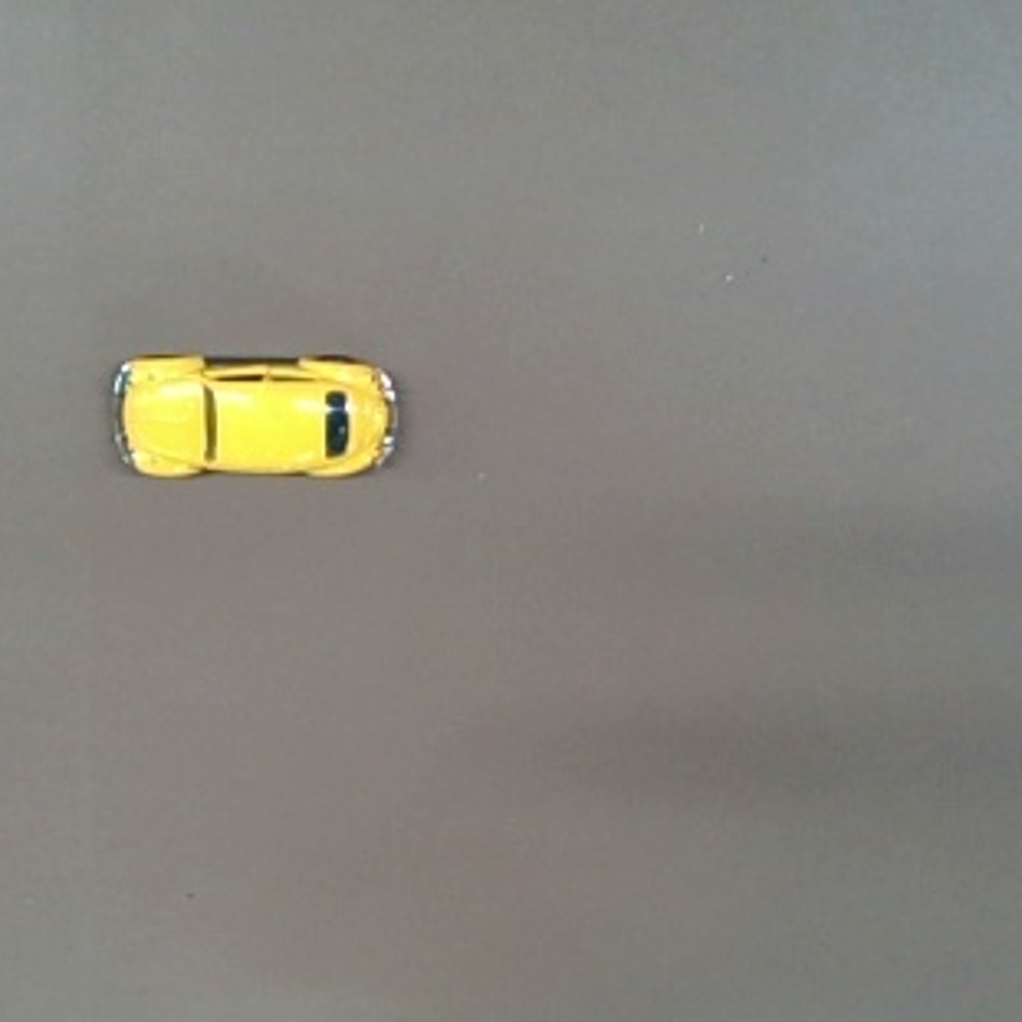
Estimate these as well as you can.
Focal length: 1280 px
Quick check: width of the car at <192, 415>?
around 0.044 metres
